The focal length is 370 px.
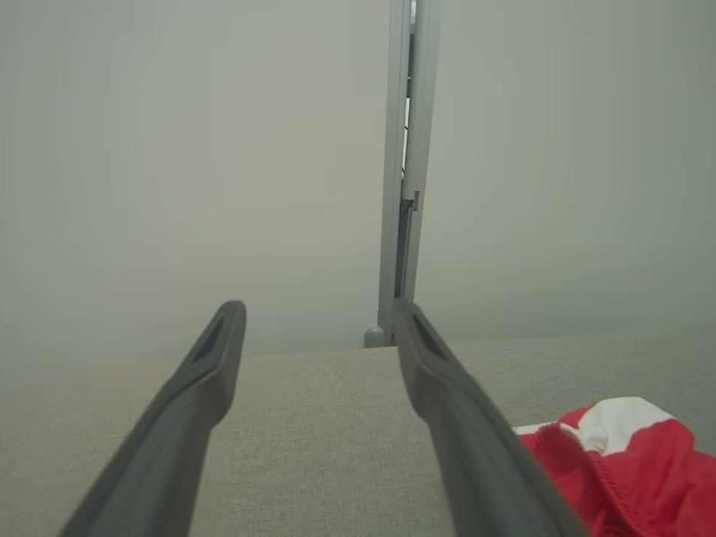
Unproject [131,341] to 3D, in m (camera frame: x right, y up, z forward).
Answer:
(-0.443, -0.144, 0.674)

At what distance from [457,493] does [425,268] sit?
66.0 centimetres

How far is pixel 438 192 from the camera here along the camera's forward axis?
0.67m

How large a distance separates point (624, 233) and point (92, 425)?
88.7 centimetres

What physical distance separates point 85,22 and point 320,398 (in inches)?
24.23

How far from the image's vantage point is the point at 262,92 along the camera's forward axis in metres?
0.56

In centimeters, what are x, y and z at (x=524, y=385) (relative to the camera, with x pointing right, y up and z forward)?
(16.3, -11.5, 36.6)

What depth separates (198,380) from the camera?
68 mm

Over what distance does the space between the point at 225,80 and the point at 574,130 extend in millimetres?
579

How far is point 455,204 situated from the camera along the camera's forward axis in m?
0.68

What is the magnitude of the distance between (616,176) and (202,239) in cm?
74.7

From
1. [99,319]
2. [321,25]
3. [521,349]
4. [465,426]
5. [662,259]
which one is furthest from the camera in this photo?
[662,259]

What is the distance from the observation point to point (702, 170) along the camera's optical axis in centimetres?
70.3

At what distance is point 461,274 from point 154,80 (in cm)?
61.8

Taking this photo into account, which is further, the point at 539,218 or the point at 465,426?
the point at 539,218

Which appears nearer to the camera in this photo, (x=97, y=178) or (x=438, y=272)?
(x=97, y=178)

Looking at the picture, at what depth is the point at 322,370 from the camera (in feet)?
1.29

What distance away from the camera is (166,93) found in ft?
1.77

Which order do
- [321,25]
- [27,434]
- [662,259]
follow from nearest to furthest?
[27,434], [321,25], [662,259]

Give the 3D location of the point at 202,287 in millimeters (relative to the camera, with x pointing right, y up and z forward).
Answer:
(-286, -35, 655)

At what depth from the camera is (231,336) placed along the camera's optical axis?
0.08 m

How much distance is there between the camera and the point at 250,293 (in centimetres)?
67.2

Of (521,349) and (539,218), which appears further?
(539,218)
